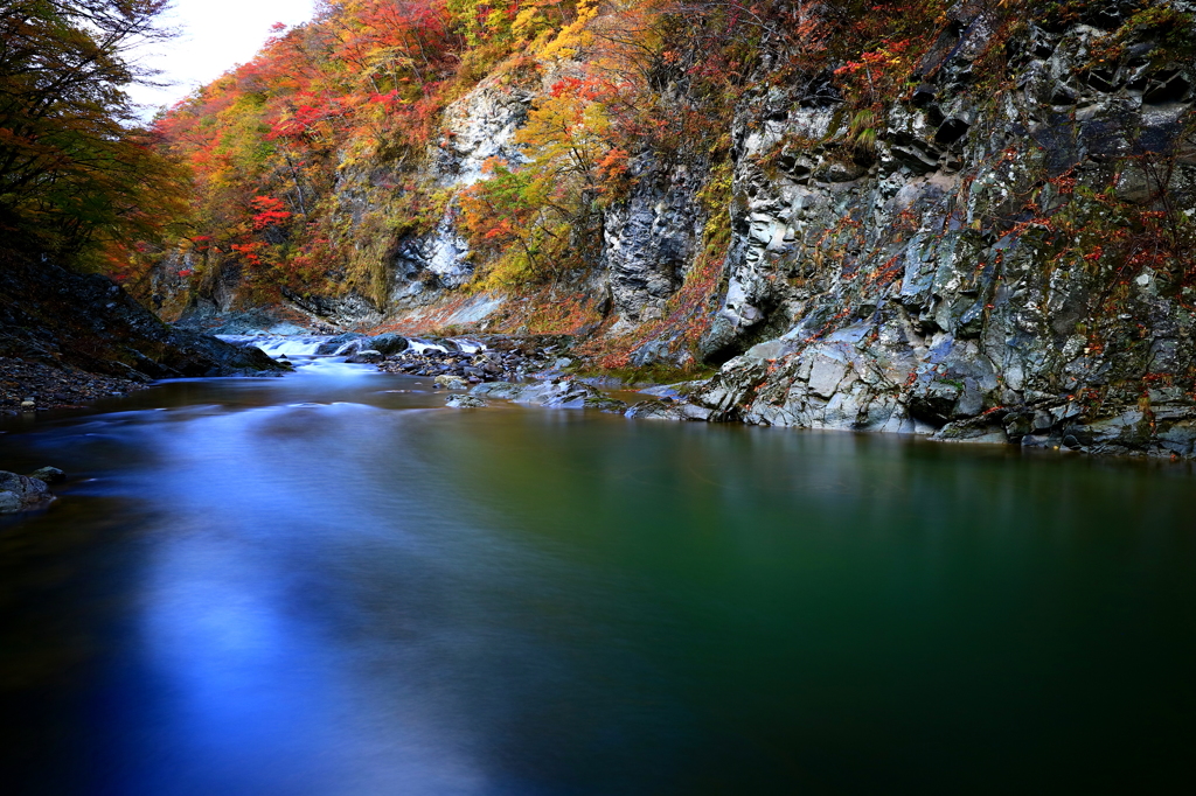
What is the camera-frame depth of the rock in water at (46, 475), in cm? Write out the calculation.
Edge pixels: (36, 469), (65, 480)
Actual size parallel to the image plane ≈ 26.3 cm
Size in pixels = √((65 - 36)² + (480 - 469)²) = 31 px
Focal length ≈ 670 px
Distance from the camera = focal length · actual size / size in pixels = 670 · 26.3 / 31 = 568.4 cm
